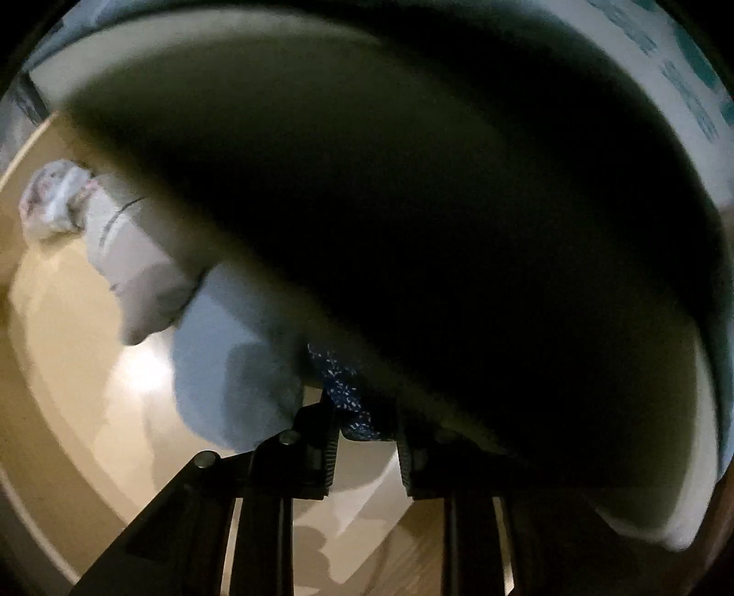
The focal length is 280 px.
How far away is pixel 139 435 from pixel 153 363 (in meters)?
0.04

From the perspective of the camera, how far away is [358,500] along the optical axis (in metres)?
0.12

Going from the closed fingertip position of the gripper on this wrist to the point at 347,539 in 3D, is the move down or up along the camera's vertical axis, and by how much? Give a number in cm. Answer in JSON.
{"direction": "down", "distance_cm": 8.9}

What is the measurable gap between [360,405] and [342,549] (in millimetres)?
100

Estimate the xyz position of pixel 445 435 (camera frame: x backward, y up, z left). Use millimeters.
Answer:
(-70, -34, -23)

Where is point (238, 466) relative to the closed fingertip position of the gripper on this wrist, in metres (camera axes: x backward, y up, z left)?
(0.067, -0.005, 0.034)

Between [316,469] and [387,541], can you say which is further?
[387,541]

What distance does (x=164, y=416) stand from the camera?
116 mm

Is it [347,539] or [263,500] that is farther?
[347,539]

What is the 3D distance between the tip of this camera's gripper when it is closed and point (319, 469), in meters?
0.07

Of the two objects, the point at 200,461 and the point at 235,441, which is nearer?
the point at 200,461

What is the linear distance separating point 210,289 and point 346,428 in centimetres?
7.1

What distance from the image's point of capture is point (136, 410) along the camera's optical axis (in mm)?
113

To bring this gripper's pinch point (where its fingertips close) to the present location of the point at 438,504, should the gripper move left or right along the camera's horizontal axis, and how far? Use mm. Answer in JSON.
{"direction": "right", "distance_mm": 41}

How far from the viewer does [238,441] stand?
90mm

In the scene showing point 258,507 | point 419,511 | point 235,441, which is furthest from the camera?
point 419,511

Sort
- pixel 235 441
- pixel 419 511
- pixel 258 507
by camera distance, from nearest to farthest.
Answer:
pixel 258 507 → pixel 235 441 → pixel 419 511

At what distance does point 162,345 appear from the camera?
4.92 inches

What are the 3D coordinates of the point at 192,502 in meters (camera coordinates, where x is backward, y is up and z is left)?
(-0.047, -0.047, 0.041)

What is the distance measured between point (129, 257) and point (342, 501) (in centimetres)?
15.3

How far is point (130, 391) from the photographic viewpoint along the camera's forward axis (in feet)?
0.38

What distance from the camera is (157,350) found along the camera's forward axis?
4.87 inches

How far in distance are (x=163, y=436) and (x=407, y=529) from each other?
14.4 centimetres

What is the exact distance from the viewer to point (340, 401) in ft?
0.32

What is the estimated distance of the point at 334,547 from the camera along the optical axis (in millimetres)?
114

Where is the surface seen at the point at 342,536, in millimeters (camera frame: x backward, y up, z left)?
(-117, -123, 11)
